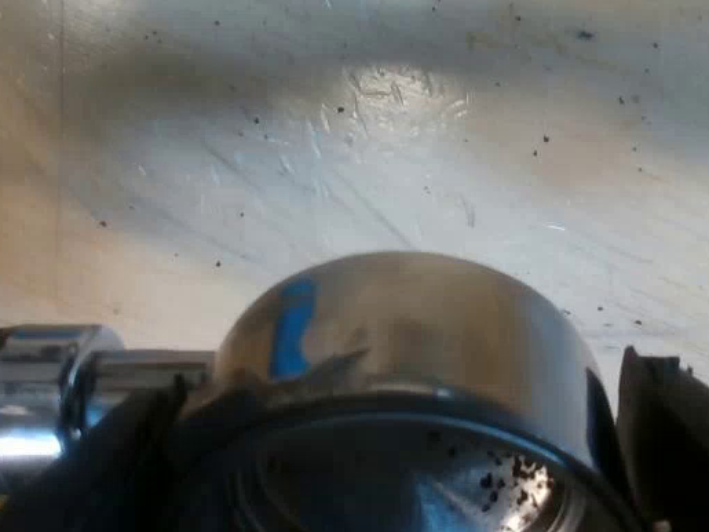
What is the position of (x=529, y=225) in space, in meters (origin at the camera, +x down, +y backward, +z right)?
(-0.011, -0.233, 0.049)

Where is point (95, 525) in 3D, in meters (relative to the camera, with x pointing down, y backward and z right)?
(0.025, -0.084, -0.025)

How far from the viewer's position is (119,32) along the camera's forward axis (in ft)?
0.81

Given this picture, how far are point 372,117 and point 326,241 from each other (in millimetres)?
43

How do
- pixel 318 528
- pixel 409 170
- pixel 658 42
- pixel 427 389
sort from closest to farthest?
pixel 427 389
pixel 318 528
pixel 658 42
pixel 409 170

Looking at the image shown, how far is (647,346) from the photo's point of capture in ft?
0.78

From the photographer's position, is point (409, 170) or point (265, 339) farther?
point (409, 170)

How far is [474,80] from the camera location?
0.723 feet

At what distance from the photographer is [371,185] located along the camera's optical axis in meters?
0.24

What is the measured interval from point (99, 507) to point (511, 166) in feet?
0.55

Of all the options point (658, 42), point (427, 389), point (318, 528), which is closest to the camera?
point (427, 389)

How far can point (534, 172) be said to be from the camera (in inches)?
8.91

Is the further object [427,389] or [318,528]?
[318,528]

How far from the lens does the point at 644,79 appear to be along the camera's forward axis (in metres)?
0.21

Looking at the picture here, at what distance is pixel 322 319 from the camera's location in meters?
0.11

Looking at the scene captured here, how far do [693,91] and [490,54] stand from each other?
5.1 centimetres

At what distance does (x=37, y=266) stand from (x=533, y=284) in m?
0.17

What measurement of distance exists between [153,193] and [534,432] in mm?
195

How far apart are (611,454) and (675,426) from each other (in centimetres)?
1.5

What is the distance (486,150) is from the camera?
8.97 inches

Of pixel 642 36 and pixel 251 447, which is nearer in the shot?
pixel 251 447

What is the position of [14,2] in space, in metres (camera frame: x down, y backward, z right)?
(-0.077, -0.253, -0.099)

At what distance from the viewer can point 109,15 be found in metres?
0.25
